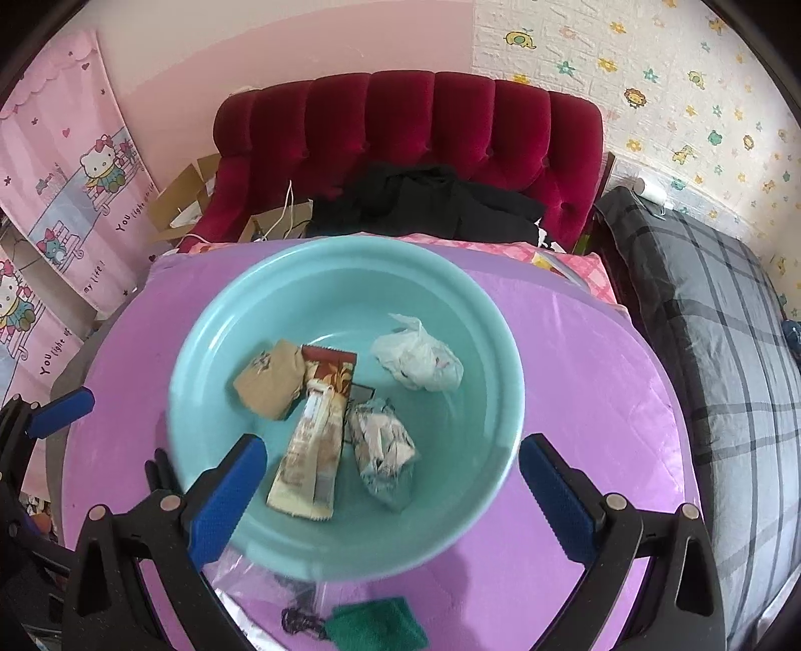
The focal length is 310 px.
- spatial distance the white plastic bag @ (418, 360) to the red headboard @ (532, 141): 0.816 m
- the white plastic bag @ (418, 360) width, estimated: 0.070 m
